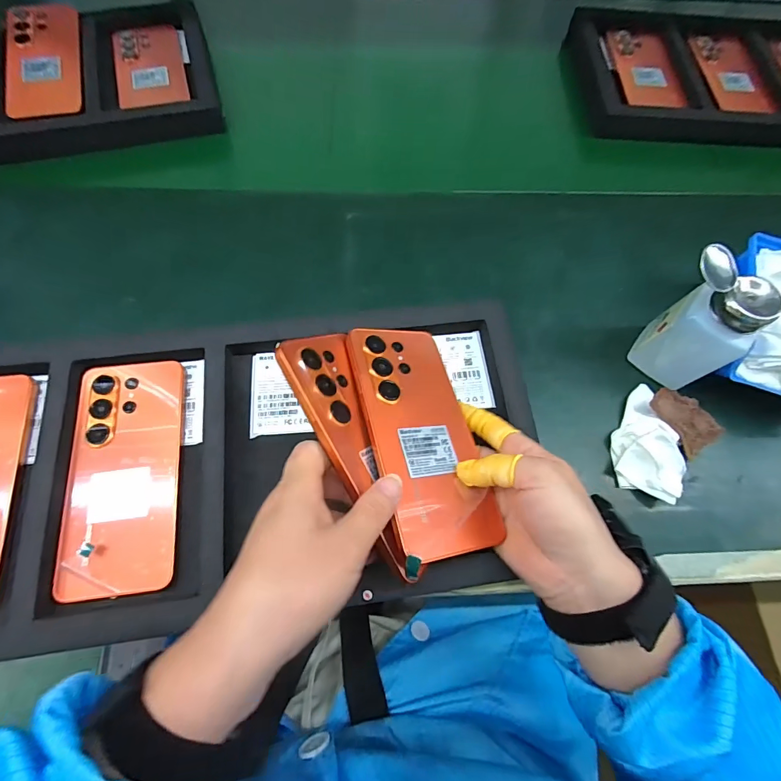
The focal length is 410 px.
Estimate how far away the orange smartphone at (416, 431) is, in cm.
28.4
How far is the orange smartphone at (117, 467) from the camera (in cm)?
30.2
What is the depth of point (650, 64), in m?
0.532
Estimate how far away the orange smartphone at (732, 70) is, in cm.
54.1
